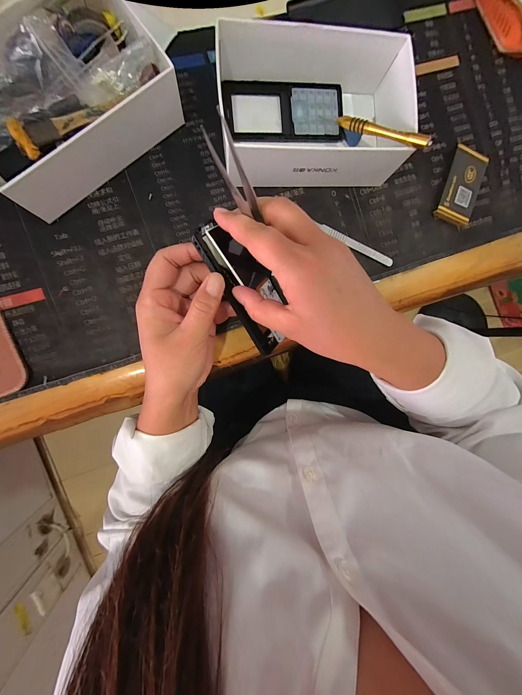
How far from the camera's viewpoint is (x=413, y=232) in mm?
285

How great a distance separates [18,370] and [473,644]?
38.0 cm

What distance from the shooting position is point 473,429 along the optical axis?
231 millimetres

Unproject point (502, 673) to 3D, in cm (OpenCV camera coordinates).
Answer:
(11.8, 15.9, 11.8)

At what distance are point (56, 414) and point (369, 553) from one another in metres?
0.30

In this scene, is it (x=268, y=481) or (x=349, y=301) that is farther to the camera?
(x=268, y=481)

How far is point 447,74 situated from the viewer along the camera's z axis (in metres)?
0.28

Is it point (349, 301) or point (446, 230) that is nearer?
point (349, 301)

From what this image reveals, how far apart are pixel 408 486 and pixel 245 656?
0.511 feet

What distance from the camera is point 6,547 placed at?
2.345 ft

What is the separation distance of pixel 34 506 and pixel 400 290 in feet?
4.16

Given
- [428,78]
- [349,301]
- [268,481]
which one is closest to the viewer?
[349,301]

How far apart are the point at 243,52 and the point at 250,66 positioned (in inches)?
0.48

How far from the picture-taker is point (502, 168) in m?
0.29

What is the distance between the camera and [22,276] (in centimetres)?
22.8

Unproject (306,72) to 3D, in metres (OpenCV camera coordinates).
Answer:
(0.045, -0.274, 0.239)

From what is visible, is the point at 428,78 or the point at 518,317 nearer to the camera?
the point at 428,78

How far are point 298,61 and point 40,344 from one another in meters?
0.37

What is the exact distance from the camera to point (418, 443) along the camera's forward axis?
22.0 cm

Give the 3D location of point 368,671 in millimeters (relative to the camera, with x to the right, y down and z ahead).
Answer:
(60, 180, 134)

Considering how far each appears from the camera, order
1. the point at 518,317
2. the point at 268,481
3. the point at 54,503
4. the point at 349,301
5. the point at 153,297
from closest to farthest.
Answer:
the point at 349,301
the point at 153,297
the point at 268,481
the point at 54,503
the point at 518,317

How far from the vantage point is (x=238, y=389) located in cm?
49.2

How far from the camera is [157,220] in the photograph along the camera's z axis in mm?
244
